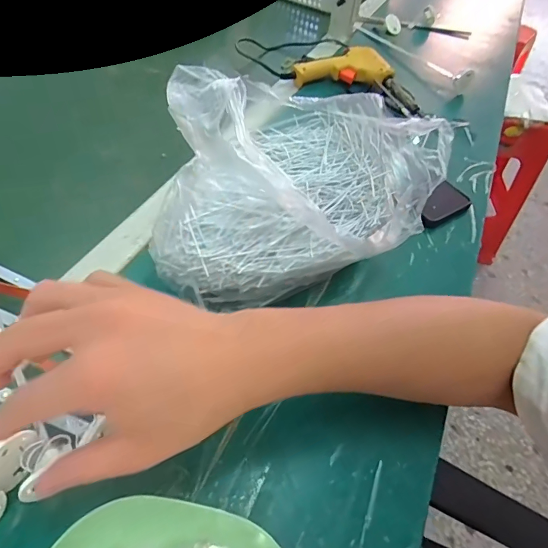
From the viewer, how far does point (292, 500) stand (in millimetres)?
265

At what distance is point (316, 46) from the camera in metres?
0.753

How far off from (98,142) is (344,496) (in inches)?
18.86

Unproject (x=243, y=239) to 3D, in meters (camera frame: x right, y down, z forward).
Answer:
(-0.024, -0.028, 0.321)

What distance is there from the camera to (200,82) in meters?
0.325

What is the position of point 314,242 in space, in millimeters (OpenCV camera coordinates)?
(34, -26, 333)

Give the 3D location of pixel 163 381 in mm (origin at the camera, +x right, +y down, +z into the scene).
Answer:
(-52, 50, 187)

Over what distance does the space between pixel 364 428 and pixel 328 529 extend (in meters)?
0.072

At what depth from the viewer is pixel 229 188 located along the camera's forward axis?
1.046 ft

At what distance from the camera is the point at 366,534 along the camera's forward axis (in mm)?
258

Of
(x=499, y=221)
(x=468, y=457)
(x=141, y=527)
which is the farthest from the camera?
(x=499, y=221)

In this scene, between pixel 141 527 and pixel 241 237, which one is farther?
pixel 241 237

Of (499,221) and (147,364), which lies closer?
(147,364)

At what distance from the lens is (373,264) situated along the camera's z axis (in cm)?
40.3

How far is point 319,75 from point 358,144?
29.4 cm

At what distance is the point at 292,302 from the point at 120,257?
169mm

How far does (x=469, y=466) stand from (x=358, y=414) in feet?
3.088

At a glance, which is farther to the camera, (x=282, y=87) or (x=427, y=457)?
(x=282, y=87)

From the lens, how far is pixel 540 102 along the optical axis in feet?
4.119

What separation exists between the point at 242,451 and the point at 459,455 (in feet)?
3.229

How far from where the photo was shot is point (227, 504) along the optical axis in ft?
0.839

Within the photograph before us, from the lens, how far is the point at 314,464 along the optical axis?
27.9 centimetres

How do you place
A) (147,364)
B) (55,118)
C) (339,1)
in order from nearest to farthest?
(147,364) < (55,118) < (339,1)
